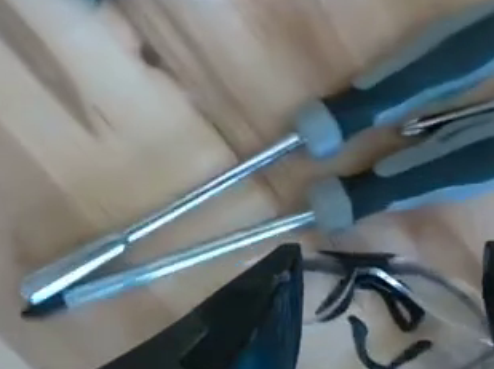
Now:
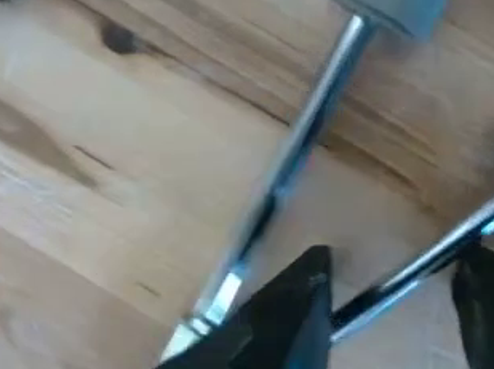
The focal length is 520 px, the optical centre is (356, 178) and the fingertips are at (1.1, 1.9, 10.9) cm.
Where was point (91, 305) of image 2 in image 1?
[54, 205]
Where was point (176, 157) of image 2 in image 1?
[156, 137]
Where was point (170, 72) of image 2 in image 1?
[174, 88]
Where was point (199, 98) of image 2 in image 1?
[185, 110]
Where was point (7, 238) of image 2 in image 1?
[12, 143]
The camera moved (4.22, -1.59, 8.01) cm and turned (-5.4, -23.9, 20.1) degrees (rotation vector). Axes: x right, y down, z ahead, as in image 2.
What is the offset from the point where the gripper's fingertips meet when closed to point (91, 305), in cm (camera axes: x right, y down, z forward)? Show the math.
In image 1: (54, 205)
Lens distortion: small
Corrected for the turn = (54, 205) rotated by (5.4, 23.9, -20.1) degrees = (312, 210)
Disparity in x = 312 - 91 = 221 px
Pixels from centre = 312 - 356 = -44 px
Depth = (focal length × move right - pixels from centre × move ahead) / disparity = (520 × 4.22 - (-44) × 8.01) / 221 = (2194.4 - (-352.44)) / 221 = 2546.84 / 221 = 11.5 cm
Right of the camera = (x - centre x) × depth / focal length = (91 - 356) × 11.5 / 520 = -5.9 cm
Down from the camera = (y - centre y) × depth / focal length = (305 - 178) × 11.5 / 520 = 2.8 cm
Offset = (right, down, depth) - fingertips = (-5.9, 2.8, 11.5) - (1.1, 1.9, 10.9) = (-7.0, 0.9, 0.6) cm
Is that point where the fingertips would close? no
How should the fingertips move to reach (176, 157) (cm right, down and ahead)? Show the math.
In image 1: (156, 137)
Lens distortion: small
Corrected for the turn = (156, 137) rotated by (5.4, 23.9, -20.1) degrees = (367, 123)
Disparity in x = 367 - 176 = 191 px
Pixels from centre = 367 - 356 = 11 px
Depth = (focal length × move right - pixels from centre × move ahead) / disparity = (520 × 4.22 - 11 × 8.01) / 191 = (2194.4 - 88.11) / 191 = 2106.29 / 191 = 11.0 cm
Right of the camera = (x - centre x) × depth / focal length = (176 - 356) × 11.0 / 520 = -3.8 cm
Down from the camera = (y - centre y) × depth / focal length = (157 - 178) × 11.0 / 520 = -0.4 cm
Offset = (right, down, depth) - fingertips = (-3.8, -0.4, 11.0) - (1.1, 1.9, 10.9) = (-4.9, -2.3, 0.1) cm
Is that point where the fingertips would close? no
